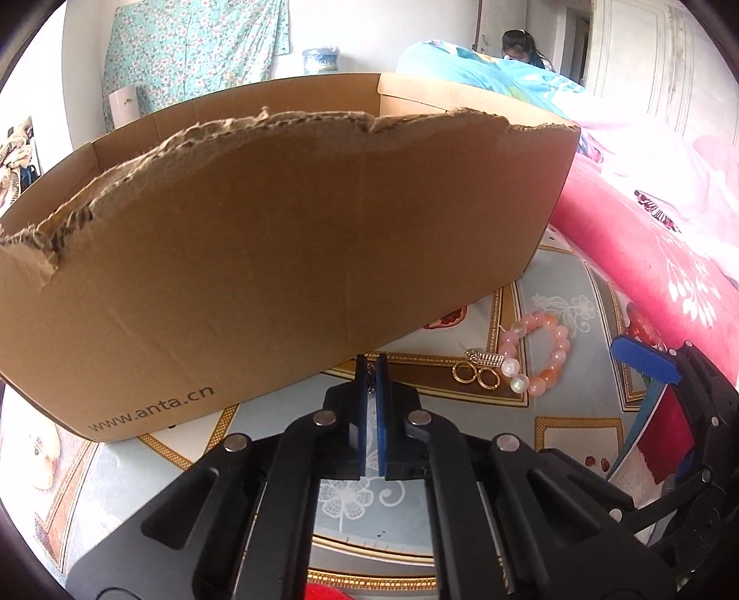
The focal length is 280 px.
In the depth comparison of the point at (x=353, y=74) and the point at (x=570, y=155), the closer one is the point at (x=570, y=155).
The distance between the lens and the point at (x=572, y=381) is 5.0in.
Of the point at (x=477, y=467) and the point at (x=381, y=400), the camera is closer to the point at (x=477, y=467).
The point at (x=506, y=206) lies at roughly 4.4in from the camera.
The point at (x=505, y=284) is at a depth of 6.9in.
